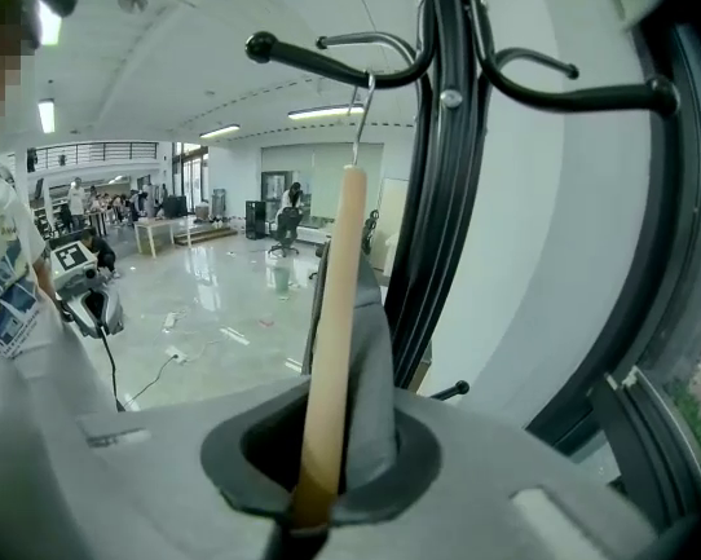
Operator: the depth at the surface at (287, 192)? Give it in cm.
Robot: Approx. 361.9 centimetres.
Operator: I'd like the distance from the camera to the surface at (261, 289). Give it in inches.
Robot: Approx. 96.3 inches.
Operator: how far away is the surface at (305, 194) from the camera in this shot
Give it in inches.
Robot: Approx. 170.3 inches.
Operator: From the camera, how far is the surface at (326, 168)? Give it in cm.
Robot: Approx. 399.4 centimetres.
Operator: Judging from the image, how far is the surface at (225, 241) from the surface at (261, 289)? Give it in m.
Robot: Approx. 2.665 metres.
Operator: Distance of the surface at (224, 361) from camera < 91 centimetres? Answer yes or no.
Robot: No.
